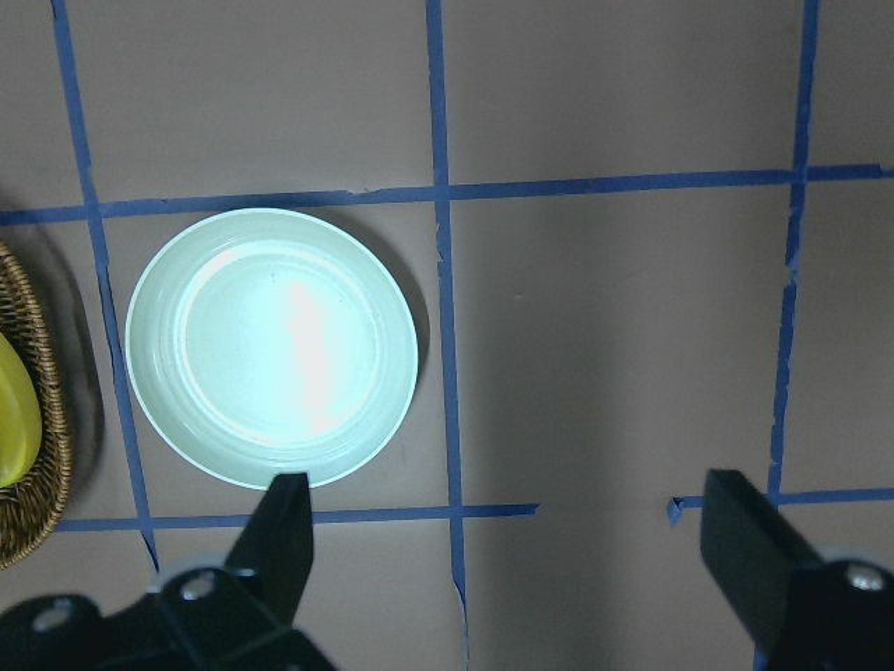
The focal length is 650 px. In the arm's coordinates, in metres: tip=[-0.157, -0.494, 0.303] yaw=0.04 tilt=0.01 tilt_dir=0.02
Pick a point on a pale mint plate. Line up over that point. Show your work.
Pale mint plate: at (271, 334)
Spot straight below the gripper: (480, 298)
Error right in the image ≈ -0.146 m
Error up in the image ≈ -0.022 m
Image right, in the arm's axes = (cos(yaw), sin(yaw)) = (cos(0.04), sin(0.04)) = (0.999, 0.040)
Image up, in the arm's axes = (-sin(yaw), cos(yaw)) = (-0.040, 0.999)
Move = error right * image right + error up * image up = -0.146 * (0.999, 0.040) + (-0.022) * (-0.040, 0.999) = (-0.145, -0.028) m
Target = tip + move = (-0.157, -0.494) + (-0.145, -0.028) = (-0.302, -0.522) m
Length of the move = sqrt((-0.145)^2 + (-0.028)^2) = 0.148 m
Already lined up (within 0.02 m)? 0.148 >= 0.02, so no
